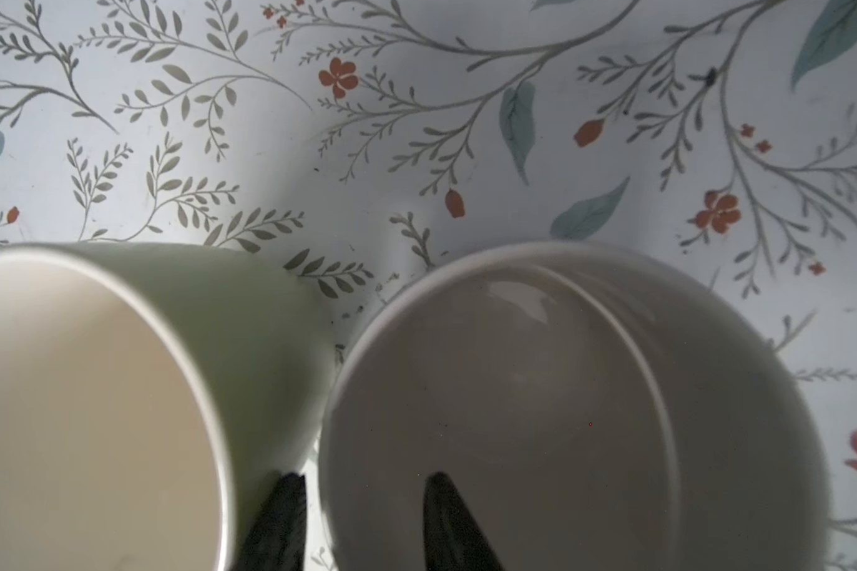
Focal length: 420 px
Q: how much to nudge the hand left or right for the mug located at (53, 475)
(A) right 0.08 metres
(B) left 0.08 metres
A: B
